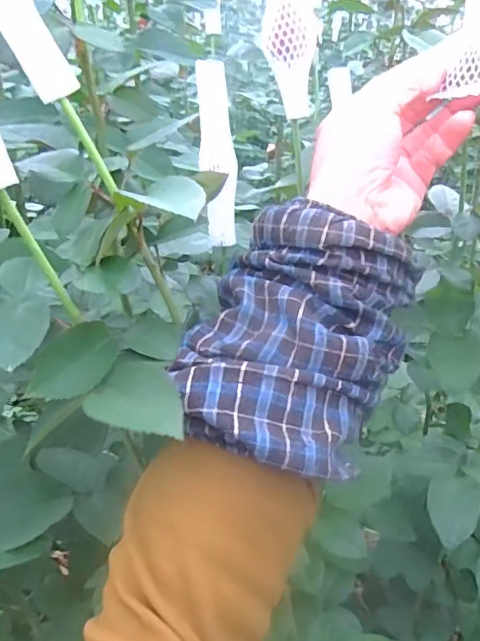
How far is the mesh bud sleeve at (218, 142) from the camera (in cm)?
31.5
